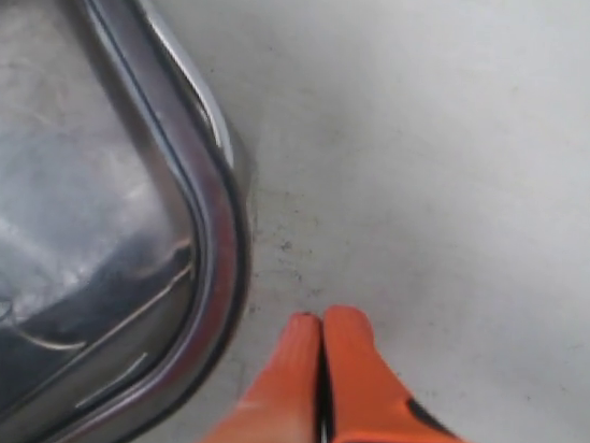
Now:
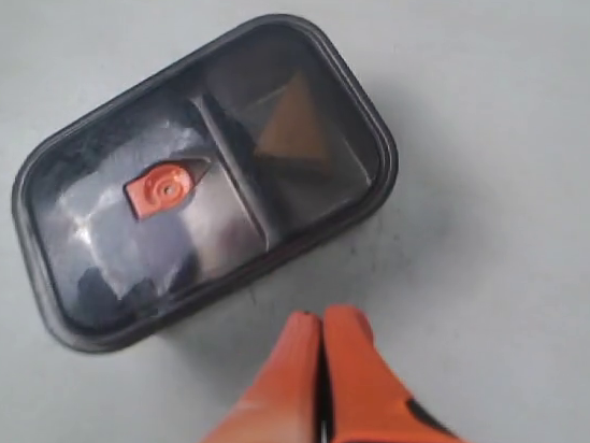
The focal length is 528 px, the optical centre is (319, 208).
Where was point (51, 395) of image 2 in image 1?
out of view
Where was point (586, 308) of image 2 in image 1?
out of view
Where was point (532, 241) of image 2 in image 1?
[541, 234]
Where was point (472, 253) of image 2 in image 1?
[431, 266]
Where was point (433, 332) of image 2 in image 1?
hidden
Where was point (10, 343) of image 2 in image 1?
out of view
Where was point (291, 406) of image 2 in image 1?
on the gripper
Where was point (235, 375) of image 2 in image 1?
out of view
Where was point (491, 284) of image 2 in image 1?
[469, 321]
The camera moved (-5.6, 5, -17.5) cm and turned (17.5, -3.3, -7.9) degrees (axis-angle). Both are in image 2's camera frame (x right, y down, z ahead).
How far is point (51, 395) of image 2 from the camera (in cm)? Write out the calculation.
Match in image 1: out of view, so can't triangulate
Depth ≈ 36.5 cm
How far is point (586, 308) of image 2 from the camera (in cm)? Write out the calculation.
Match in image 1: out of view, so can't triangulate
Depth ≈ 32.0 cm
